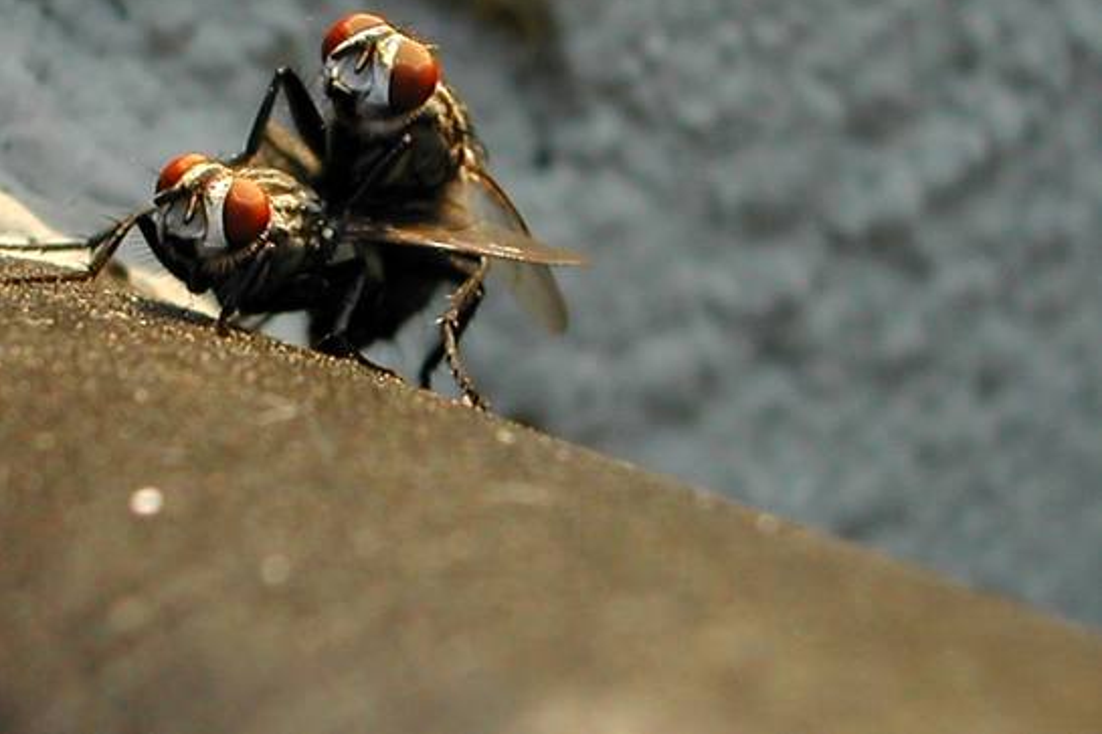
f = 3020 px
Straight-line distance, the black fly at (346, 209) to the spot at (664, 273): 15 mm.
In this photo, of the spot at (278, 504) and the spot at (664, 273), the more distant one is the spot at (664, 273).
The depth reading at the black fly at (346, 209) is 73 mm.
